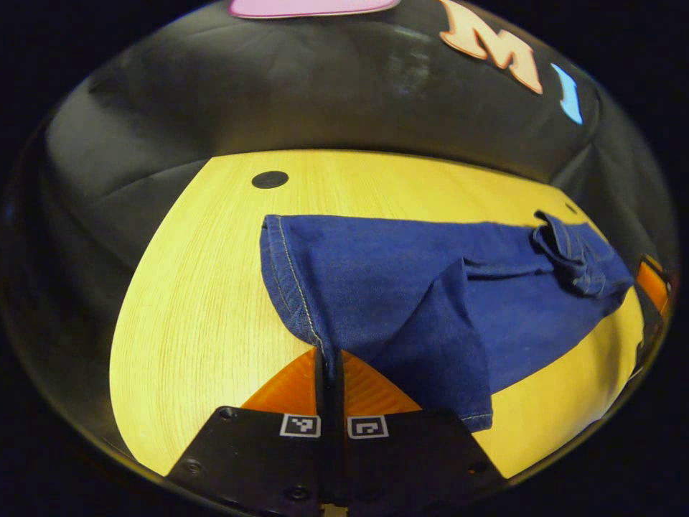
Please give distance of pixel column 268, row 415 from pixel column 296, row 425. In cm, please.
approx. 1.1cm
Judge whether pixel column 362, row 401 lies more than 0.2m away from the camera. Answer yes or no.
no
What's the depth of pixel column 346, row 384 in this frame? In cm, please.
approx. 9.6cm
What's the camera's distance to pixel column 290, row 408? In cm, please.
approx. 7.4cm
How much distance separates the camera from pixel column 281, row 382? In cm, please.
approx. 9.3cm
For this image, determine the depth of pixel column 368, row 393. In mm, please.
approx. 88mm
